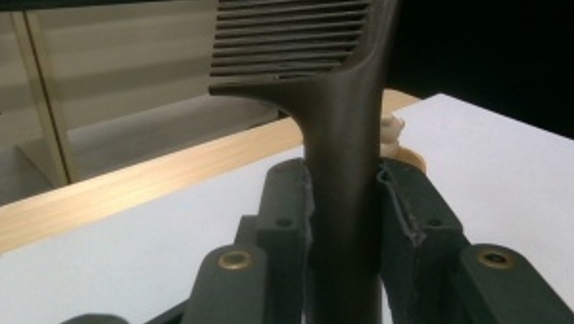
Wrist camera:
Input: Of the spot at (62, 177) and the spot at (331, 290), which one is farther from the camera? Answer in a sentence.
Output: The spot at (62, 177) is further.
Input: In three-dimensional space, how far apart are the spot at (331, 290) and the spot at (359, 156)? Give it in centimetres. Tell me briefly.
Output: 2.9 cm
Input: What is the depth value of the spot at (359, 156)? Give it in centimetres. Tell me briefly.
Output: About 8.5 cm from the camera.
